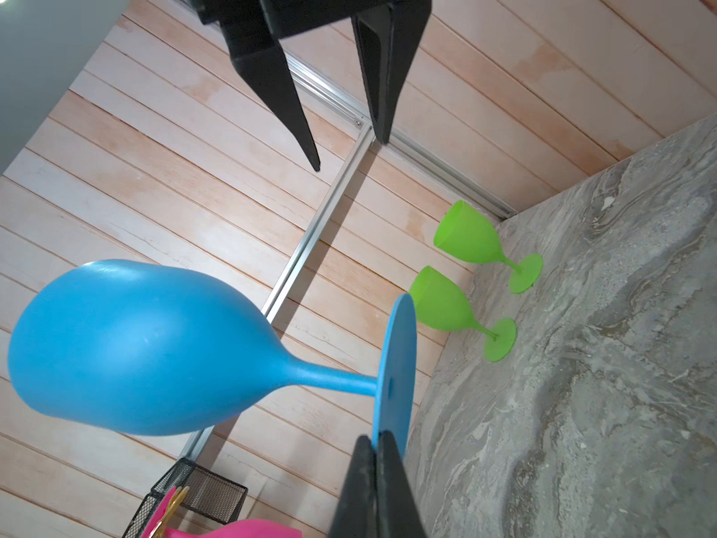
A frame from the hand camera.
What distance separates the spot at pixel column 663, row 190 from the camera? about 34 cm
Please report the distance between the lens and the spot at pixel column 619, row 511. about 23 cm
distance camera the spot at pixel column 474, row 326 about 48 cm
Camera-to-spot at pixel column 145, row 258 range? about 64 cm
Which is the closer of the two, the spot at pixel column 349, row 125 or the spot at pixel column 621, row 283? the spot at pixel column 621, row 283
how about the spot at pixel column 696, row 208, is it farther than 70 cm from the camera
(Y/N) N
